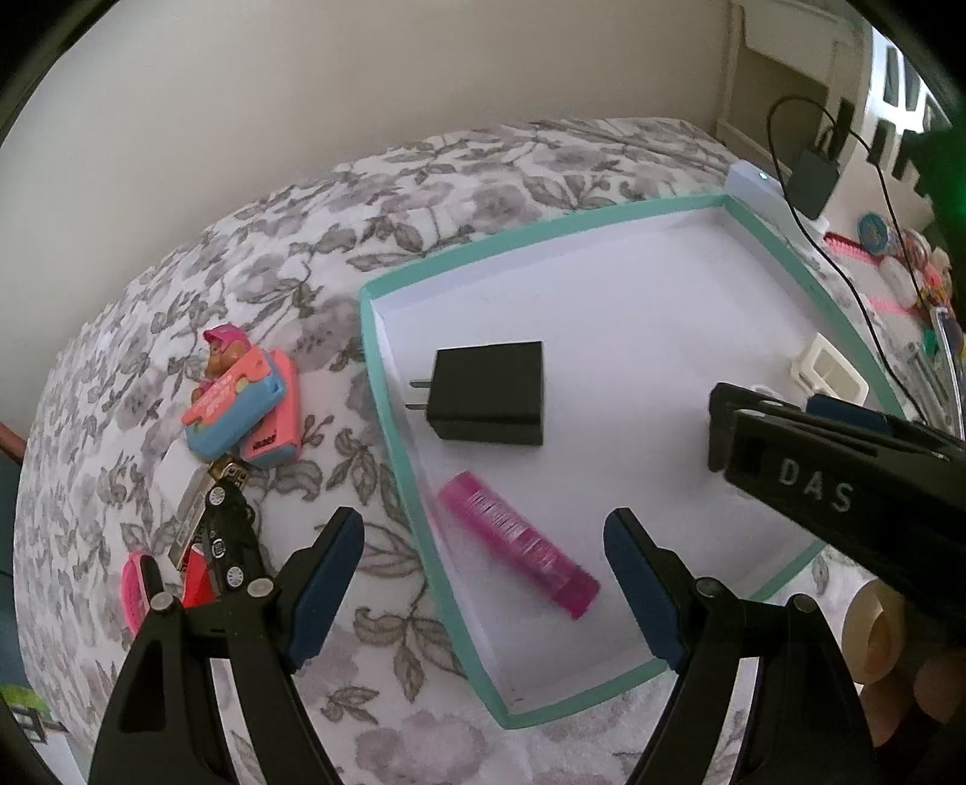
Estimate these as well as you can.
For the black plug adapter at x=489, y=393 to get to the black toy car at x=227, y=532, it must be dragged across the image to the left.
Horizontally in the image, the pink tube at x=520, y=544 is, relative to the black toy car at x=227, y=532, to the right.
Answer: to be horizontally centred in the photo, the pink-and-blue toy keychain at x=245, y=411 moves right.
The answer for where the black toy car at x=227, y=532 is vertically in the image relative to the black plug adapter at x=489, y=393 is down.
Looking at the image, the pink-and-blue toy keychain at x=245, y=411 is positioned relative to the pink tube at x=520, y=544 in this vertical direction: up.
